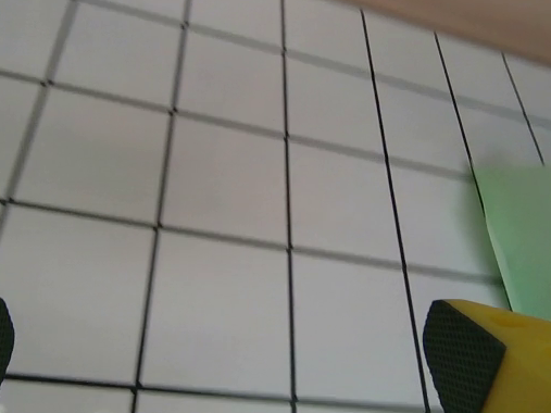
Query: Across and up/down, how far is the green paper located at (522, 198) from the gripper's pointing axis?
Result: 27.5 centimetres right, 12.6 centimetres down.
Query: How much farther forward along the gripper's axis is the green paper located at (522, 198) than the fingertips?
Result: ~26.1 centimetres.
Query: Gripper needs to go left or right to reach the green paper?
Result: Right.
